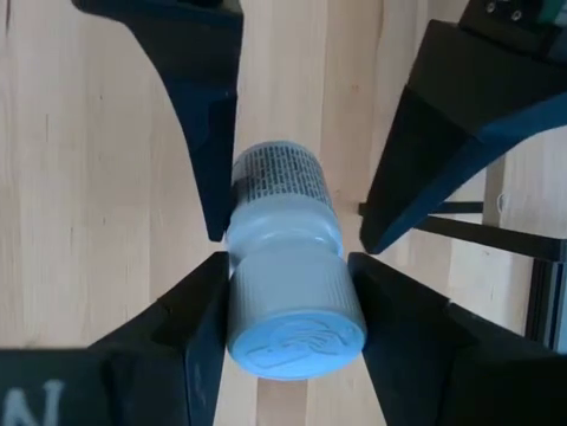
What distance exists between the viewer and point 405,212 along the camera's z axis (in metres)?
0.116

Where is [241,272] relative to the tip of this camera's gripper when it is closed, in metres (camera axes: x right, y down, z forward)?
(-0.009, -0.004, -0.020)

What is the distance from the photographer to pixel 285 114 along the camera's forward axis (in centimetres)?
31.3

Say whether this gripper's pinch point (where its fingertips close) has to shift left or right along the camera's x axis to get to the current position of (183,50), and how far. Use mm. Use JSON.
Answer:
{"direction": "left", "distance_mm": 17}

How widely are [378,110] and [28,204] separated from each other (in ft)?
0.952

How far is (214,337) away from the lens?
8.1 centimetres

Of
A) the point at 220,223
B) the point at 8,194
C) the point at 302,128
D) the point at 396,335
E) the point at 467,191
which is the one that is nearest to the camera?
the point at 396,335

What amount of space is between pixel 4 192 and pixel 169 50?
257 mm

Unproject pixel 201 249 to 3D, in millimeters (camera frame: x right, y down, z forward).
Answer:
(-67, 29, 303)

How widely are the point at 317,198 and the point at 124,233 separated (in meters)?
0.221

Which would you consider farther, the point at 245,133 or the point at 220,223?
the point at 245,133

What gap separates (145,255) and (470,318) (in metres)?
0.260

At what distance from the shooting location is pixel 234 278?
92mm

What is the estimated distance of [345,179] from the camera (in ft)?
1.102

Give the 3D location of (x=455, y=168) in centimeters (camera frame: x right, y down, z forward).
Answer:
(4.4, -1.2, 10.4)

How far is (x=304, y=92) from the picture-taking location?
31.6cm

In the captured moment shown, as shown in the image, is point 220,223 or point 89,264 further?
point 89,264

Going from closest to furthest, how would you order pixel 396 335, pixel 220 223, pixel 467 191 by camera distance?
pixel 396 335
pixel 220 223
pixel 467 191

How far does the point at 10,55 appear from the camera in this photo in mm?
245

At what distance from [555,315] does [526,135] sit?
15.56 inches

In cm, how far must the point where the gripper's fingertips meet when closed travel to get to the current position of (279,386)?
26.0

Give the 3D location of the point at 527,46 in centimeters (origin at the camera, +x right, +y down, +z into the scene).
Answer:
(5.3, -3.6, 8.8)

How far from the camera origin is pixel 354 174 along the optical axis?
1.109 feet

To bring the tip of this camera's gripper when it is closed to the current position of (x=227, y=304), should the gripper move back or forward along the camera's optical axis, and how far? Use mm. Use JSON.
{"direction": "back", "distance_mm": 20}

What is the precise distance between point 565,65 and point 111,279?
287 mm

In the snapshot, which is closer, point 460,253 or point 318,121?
point 318,121

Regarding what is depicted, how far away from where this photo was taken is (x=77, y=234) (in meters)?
0.272
